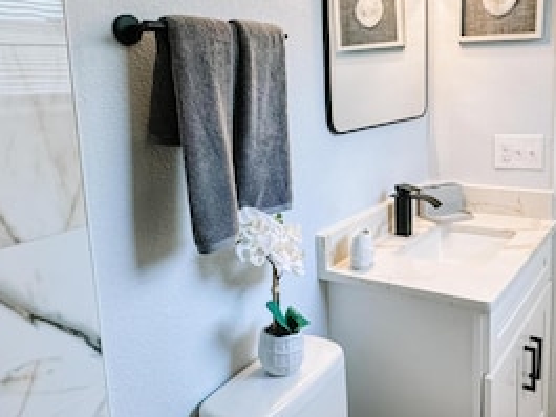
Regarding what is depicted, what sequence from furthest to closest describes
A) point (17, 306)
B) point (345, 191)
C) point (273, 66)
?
point (345, 191), point (273, 66), point (17, 306)

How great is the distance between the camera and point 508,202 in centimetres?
200

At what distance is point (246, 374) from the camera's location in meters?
1.31

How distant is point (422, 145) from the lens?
6.82 ft

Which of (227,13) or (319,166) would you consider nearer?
(227,13)

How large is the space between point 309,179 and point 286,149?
28cm

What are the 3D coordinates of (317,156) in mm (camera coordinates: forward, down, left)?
(1528, -157, -119)

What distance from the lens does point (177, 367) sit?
1.17 m

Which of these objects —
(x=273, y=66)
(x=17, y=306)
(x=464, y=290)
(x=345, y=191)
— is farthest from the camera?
(x=345, y=191)

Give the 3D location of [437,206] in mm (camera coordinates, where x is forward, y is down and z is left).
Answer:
(1795, -15, -542)

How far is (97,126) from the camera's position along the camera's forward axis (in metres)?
0.95

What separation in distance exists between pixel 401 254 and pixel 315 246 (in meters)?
0.32

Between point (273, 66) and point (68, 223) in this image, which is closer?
point (68, 223)

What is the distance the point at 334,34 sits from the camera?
59.7 inches

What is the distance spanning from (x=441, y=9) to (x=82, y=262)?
168cm

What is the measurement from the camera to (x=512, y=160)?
1.97m

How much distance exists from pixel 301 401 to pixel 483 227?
41.5 inches

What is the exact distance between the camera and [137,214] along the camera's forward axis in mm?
1049

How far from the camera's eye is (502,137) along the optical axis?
1.97 metres

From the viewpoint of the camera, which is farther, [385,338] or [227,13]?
[385,338]

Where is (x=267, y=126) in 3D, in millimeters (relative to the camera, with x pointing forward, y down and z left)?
(1184, -186, 19)

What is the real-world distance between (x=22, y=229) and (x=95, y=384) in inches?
12.4

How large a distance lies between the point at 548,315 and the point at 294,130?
1.23 meters
